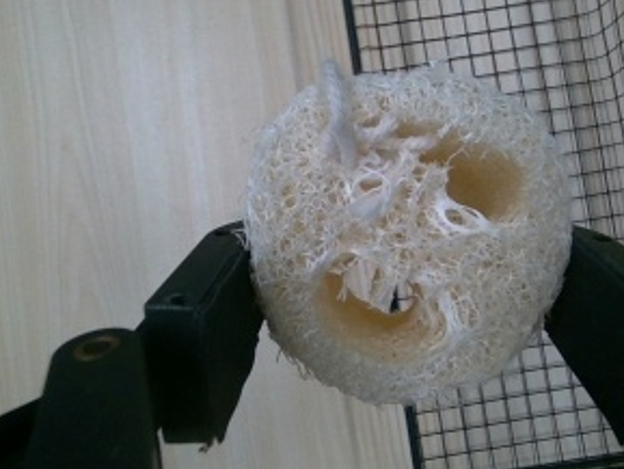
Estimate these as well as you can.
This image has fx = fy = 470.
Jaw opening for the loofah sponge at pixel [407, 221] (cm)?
About 4.9 centimetres.
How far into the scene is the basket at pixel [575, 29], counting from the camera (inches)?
The camera is 10.6 inches from the basket at pixel [575, 29].
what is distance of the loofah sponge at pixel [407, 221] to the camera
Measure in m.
Its depth is about 0.069 metres.
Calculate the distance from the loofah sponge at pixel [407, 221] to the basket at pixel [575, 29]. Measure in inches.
~10.2 inches
